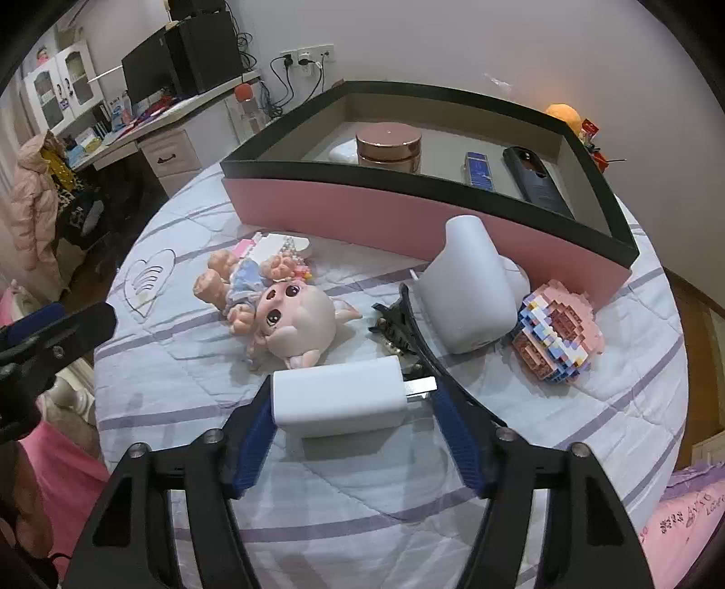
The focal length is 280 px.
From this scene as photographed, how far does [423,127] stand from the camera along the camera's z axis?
280 mm

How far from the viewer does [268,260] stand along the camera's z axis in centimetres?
13.3

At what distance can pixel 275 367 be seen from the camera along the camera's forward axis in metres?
0.141

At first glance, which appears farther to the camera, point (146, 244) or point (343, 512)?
point (146, 244)

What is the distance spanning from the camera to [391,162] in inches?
6.44

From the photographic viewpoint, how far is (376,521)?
9.7 cm

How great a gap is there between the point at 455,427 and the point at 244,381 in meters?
0.107

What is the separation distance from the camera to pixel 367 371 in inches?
4.06

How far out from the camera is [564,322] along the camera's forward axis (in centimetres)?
12.2

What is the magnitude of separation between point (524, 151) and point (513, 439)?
0.929 ft

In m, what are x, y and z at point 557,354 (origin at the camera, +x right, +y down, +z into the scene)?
(0.097, 0.021, 0.109)

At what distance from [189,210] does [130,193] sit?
1.544 m

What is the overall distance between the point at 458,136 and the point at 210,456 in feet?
1.170

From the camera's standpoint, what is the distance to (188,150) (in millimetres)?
741

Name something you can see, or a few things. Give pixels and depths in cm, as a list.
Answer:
- pig doll [290,322]: 12.3 cm
- rose-gold jar [389,147]: 15.6 cm
- black hair clip [408,326]: 13.8 cm
- pink box [408,213]: 14.8 cm
- black remote [537,181]: 19.0 cm
- brick-built donut [560,335]: 11.7 cm

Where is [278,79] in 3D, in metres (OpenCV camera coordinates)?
(-0.353, -1.034, 0.892)

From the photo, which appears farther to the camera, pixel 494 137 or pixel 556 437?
pixel 494 137

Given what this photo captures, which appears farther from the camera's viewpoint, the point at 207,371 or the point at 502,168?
the point at 502,168
